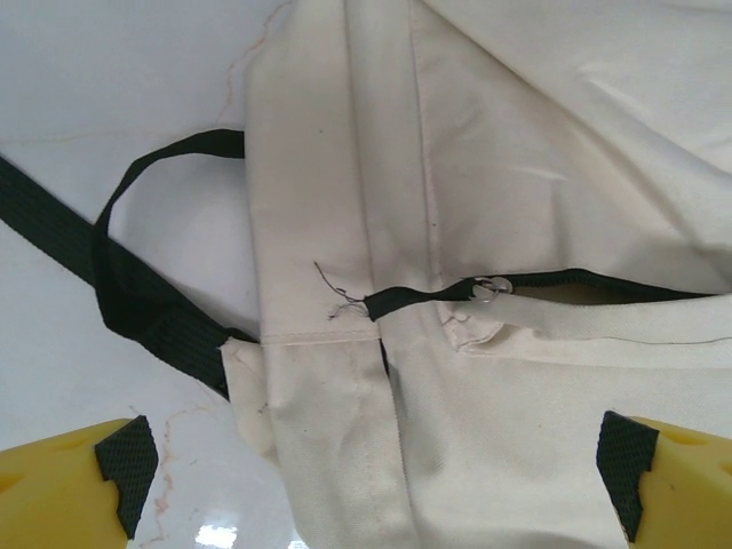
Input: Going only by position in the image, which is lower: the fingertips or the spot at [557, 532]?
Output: the spot at [557, 532]
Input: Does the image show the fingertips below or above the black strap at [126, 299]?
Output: below
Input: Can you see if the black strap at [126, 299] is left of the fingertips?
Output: yes
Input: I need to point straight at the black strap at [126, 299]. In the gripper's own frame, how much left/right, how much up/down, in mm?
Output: 118 millimeters left, 32 millimeters down
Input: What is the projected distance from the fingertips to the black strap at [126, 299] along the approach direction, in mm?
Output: 119 millimeters
